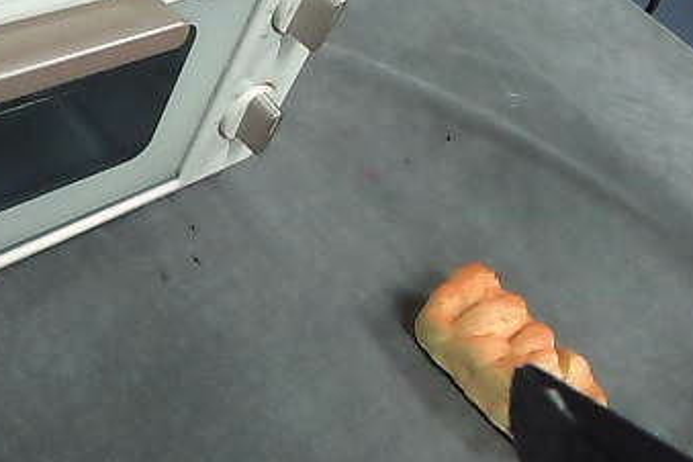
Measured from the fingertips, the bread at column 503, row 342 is forty centimetres away.
